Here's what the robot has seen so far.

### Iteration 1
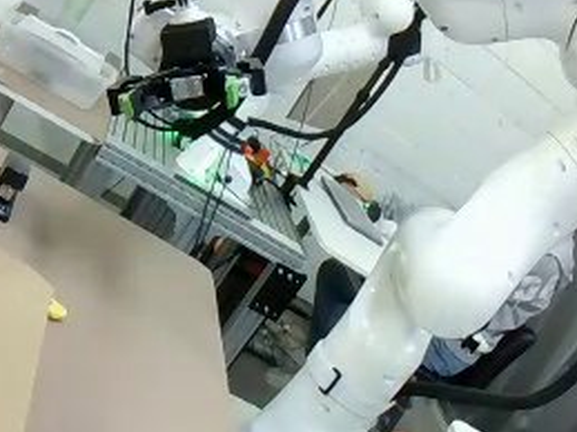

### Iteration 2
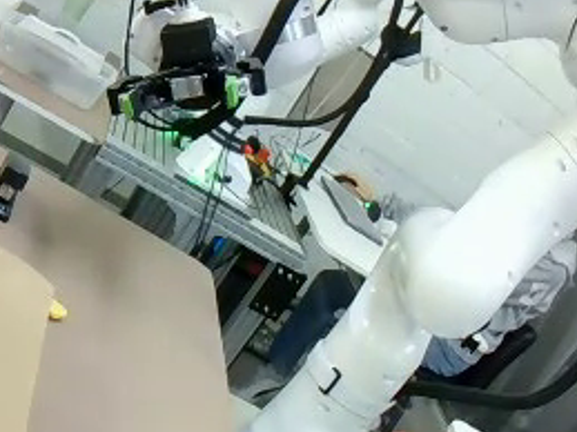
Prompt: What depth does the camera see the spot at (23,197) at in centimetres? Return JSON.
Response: {"answer_cm": 88.8}

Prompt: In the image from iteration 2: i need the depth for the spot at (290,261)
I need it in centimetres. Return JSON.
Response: {"answer_cm": 206.8}

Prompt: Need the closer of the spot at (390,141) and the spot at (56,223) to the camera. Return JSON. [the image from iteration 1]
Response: {"answer": "spot at (56,223)"}

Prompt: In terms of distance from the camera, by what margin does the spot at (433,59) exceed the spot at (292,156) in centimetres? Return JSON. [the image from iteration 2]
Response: {"answer_cm": 97.7}

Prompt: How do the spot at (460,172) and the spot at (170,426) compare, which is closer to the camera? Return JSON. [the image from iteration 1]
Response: {"answer": "spot at (170,426)"}

